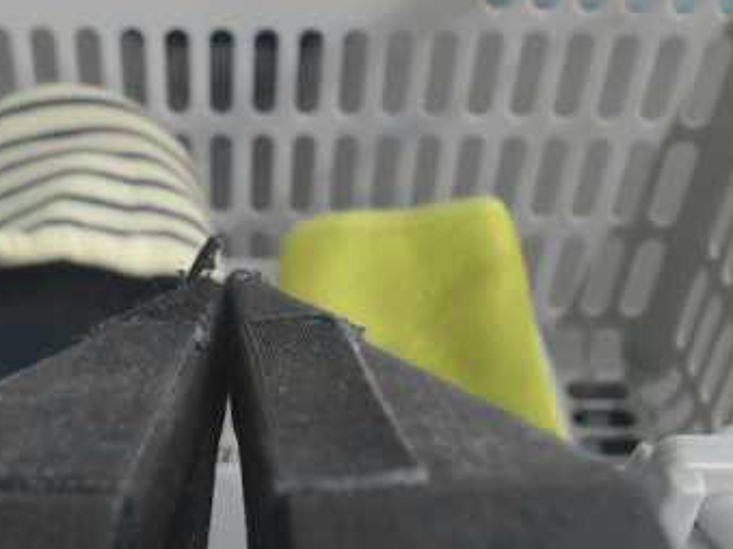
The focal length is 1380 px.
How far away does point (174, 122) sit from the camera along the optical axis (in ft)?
1.60

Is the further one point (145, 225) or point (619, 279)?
point (619, 279)

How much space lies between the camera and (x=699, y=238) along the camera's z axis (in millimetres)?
531

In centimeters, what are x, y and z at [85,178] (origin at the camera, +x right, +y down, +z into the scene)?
(-8.8, -3.0, 42.7)

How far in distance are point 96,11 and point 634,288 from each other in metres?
0.24

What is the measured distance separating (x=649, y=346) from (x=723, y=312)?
53mm

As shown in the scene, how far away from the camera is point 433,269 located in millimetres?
441

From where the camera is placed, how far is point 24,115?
0.47 m

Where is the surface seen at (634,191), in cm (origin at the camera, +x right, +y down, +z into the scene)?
(10.3, -3.2, 54.1)

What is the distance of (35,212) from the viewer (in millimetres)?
405

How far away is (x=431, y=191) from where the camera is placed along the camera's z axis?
525 millimetres

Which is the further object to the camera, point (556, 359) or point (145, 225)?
point (556, 359)

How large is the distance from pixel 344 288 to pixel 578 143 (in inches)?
5.15

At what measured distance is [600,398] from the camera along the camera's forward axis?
1.836 feet

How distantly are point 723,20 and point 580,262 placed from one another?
11.3 centimetres

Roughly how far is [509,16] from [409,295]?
0.11 meters

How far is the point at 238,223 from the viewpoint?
52.3cm

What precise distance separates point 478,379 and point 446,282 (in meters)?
0.04

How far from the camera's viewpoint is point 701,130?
0.53 metres

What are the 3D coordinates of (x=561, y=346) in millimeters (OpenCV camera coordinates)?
(79, 29, 568)
